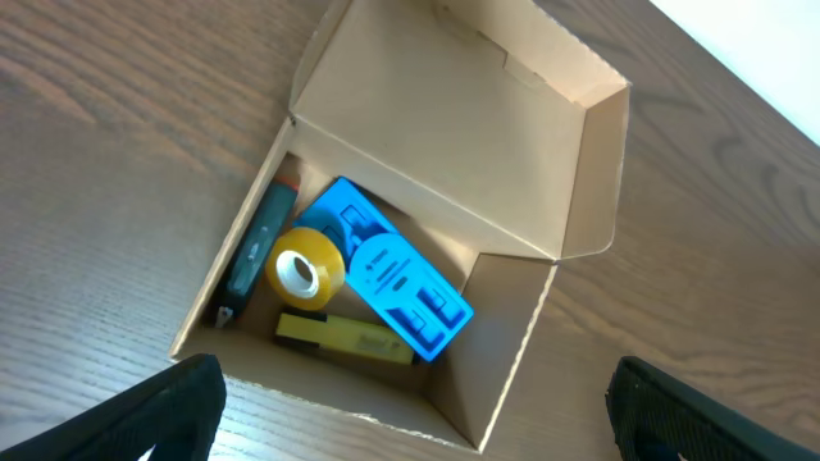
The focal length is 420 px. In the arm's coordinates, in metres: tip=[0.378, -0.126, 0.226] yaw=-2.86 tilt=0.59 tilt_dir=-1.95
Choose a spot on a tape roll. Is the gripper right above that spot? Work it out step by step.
Tape roll: pixel (305, 263)
Spot straight below the gripper: (297, 278)
Error right in the image ≈ 0.004 m
Error up in the image ≈ 0.011 m
Image right, in the arm's axes = (cos(yaw), sin(yaw)) = (cos(-2.86), sin(-2.86)) = (-0.961, -0.278)
Image up, in the arm's axes = (-sin(yaw), cos(yaw)) = (0.278, -0.961)
Move = error right × image right + error up × image up = 0.004 × (-0.961, -0.278) + 0.011 × (0.278, -0.961) = (-0.001, -0.012) m
New position = tip + move = (0.378, -0.126) + (-0.001, -0.012) = (0.377, -0.138) m
Distance to move = √((-0.001)² + (-0.012)²) = 0.012 m
Lined up (within 0.02 m)? 0.012 < 0.02, so yes
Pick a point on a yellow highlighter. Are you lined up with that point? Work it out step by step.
Yellow highlighter: pixel (311, 331)
Spot straight below the gripper: (297, 278)
Error right in the image ≈ 0.011 m
Error up in the image ≈ -0.040 m
Image right, in the arm's axes = (cos(yaw), sin(yaw)) = (cos(-2.86), sin(-2.86)) = (-0.961, -0.278)
Image up, in the arm's axes = (-sin(yaw), cos(yaw)) = (0.278, -0.961)
Move = error right × image right + error up × image up = 0.011 × (-0.961, -0.278) + (-0.040) × (0.278, -0.961) = (-0.022, 0.035) m
New position = tip + move = (0.378, -0.126) + (-0.022, 0.035) = (0.356, -0.091) m
Distance to move = √((-0.022)² + 0.035²) = 0.041 m
Lined up (within 0.02 m)? 0.041 ≥ 0.02, so no
